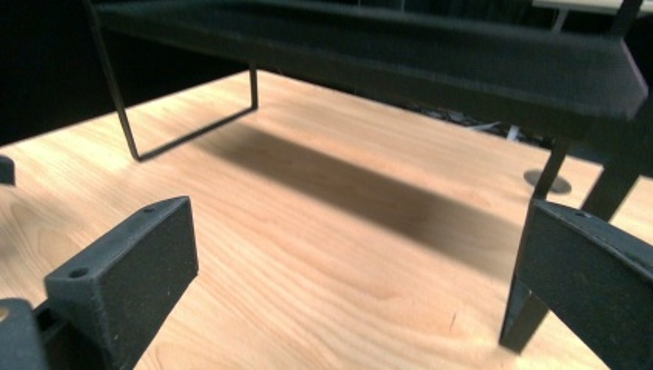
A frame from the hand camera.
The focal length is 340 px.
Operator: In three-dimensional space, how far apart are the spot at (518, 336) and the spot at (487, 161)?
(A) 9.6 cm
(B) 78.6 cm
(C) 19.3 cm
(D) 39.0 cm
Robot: (C)
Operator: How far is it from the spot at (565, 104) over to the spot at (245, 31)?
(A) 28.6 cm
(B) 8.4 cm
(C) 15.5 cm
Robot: (C)
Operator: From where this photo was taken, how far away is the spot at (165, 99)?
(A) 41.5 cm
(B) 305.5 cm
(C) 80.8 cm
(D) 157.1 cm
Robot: (A)
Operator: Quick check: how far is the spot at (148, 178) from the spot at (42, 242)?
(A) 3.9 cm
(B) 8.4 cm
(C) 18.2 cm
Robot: (B)
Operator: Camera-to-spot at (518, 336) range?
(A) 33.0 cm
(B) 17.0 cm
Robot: (B)
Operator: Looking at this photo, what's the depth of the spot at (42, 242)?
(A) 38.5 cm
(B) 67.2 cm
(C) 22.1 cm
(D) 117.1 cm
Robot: (C)
